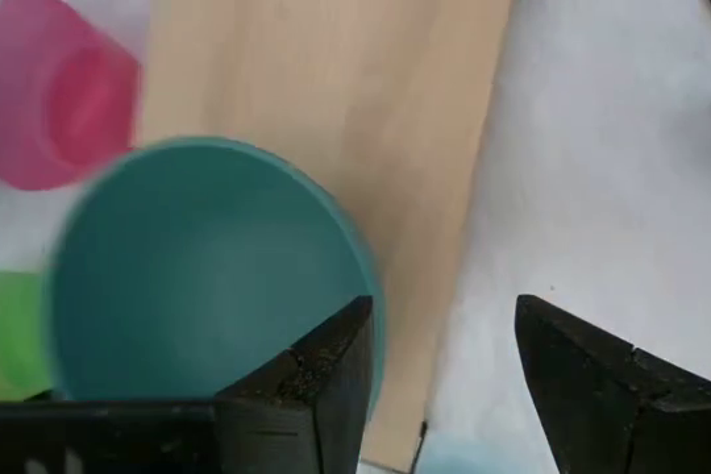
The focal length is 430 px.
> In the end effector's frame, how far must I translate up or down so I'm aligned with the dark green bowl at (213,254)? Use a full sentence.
The TCP, moving up or down in the gripper's own frame to center on the dark green bowl at (213,254), needs to go 2.5 centimeters down.
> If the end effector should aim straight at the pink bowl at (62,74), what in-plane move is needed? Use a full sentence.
Lining the jaws up with the pink bowl at (62,74) requires a translation of 24.6 centimeters to the left and 6.4 centimeters up.
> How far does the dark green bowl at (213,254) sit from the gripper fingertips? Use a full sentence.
The Euclidean distance from the gripper fingertips to the dark green bowl at (213,254) is 15.1 centimeters.
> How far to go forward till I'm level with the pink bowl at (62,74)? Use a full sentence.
Depth-wise, along the approach, the pink bowl at (62,74) lies in front of the fingers by 21.2 centimeters.
